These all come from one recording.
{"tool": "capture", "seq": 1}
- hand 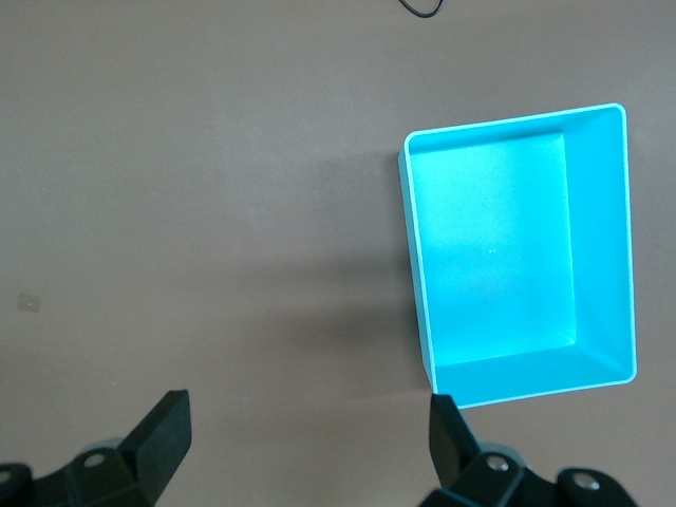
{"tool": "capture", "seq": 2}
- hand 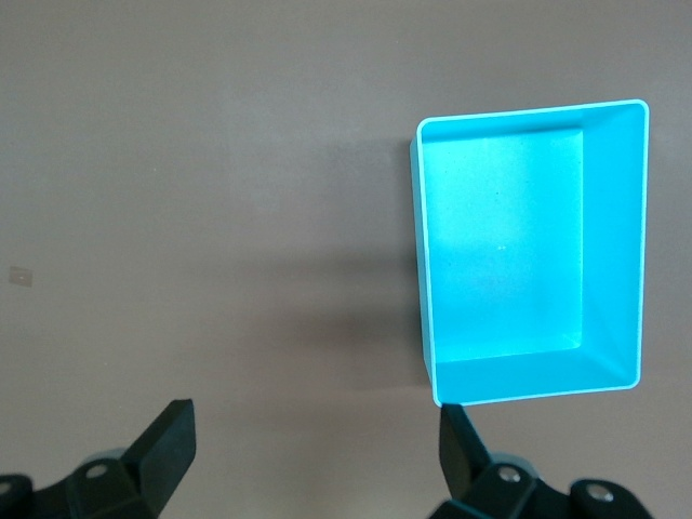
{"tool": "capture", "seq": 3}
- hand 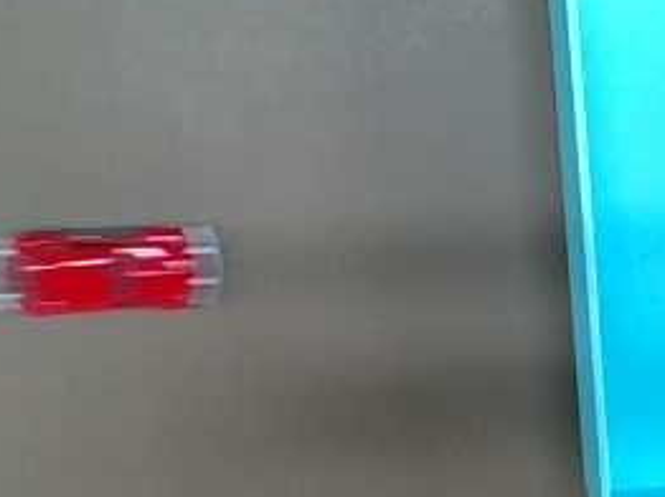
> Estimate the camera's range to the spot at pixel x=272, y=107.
53.6 centimeters
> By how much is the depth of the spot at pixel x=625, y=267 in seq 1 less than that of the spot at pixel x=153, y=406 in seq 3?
9.8 centimeters
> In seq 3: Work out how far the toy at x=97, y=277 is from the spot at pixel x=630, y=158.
29.6 centimeters
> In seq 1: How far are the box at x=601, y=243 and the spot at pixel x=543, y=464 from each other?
33.8 centimeters
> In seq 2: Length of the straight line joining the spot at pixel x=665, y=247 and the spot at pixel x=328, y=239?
45.3 centimeters
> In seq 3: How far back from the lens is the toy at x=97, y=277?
53.8 centimeters
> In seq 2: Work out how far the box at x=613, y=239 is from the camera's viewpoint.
49.8 centimeters
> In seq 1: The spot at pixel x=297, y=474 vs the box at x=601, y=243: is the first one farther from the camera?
yes
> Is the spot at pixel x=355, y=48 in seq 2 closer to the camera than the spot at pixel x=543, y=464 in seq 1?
yes
